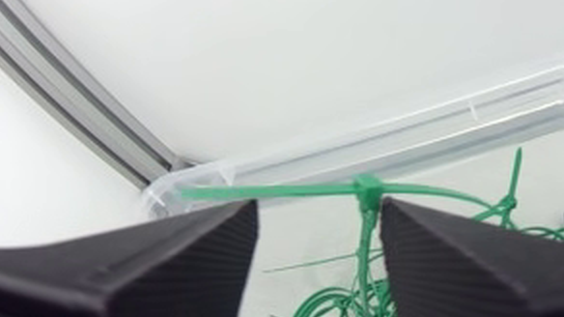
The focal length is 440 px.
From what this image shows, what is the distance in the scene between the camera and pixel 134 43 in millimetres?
355

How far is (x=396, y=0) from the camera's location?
0.297 meters

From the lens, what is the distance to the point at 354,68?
35.4 centimetres

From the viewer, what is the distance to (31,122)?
1.155 feet

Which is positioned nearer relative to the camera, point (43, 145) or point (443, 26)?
point (443, 26)

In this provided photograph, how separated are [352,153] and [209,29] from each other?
0.176 meters

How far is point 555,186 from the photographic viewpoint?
0.982 ft

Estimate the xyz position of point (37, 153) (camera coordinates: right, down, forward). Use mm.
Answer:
(-220, 3, 352)

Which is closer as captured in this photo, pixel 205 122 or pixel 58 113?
pixel 58 113

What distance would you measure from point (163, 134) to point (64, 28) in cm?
15.3

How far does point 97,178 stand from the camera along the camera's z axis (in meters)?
0.411

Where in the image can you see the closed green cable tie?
(366, 186)

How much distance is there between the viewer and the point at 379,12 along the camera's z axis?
307 mm

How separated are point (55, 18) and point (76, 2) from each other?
0.031m

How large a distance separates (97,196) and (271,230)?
0.177 metres

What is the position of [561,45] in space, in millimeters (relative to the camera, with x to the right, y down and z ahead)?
(236, -89, 307)

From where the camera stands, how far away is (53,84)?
1.139 feet

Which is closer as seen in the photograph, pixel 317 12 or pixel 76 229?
pixel 317 12
